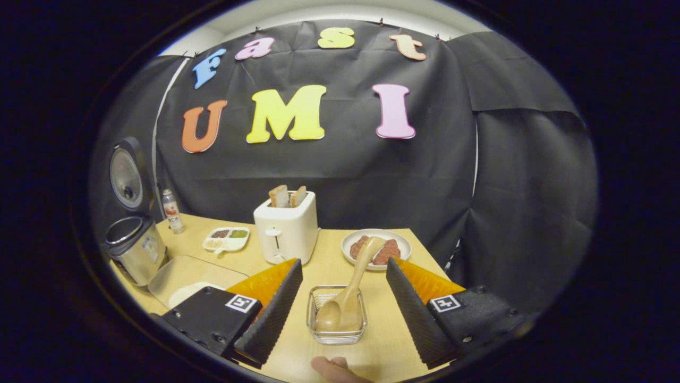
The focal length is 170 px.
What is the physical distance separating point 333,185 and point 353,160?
0.14 meters

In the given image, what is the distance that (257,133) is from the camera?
640 mm

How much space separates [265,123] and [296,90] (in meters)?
0.23

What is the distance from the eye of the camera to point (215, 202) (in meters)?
0.67

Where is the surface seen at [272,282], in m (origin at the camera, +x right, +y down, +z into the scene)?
(-0.049, 0.070, 0.098)

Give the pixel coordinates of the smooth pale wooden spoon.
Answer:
(348, 297)

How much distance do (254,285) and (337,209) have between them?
620 millimetres

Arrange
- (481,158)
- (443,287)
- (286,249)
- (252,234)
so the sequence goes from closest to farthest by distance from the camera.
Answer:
(443,287)
(286,249)
(252,234)
(481,158)

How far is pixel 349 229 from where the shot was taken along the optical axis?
0.73 m

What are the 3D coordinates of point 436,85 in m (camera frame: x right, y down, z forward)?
(0.486, -0.631, 0.585)

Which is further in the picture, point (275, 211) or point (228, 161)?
point (228, 161)

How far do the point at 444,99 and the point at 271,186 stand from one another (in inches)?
37.64

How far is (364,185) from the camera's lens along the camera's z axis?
2.255 ft

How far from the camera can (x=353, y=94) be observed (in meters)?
0.63

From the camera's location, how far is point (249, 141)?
64.2 centimetres

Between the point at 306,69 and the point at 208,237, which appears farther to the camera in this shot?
the point at 306,69

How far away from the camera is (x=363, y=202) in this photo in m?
0.70

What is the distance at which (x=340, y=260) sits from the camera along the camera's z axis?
1.359ft
